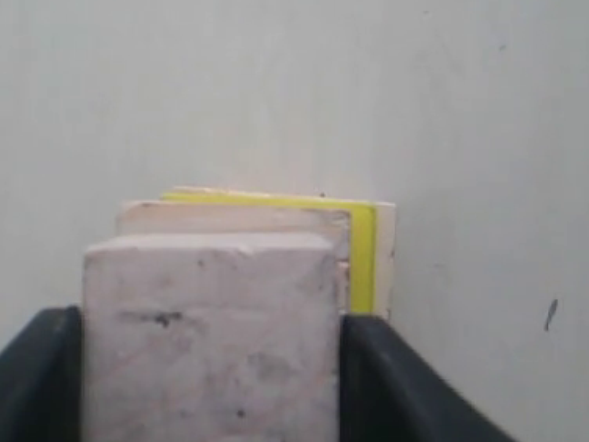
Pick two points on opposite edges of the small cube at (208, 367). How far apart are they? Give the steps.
Actual span ≈ 3.8 cm
Edges: (84, 367), (336, 369)
Span in the image = √((336 - 84)² + (369 - 367)²) = 252 px
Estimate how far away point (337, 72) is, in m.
0.350
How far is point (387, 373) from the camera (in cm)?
10.2
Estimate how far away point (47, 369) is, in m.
0.102
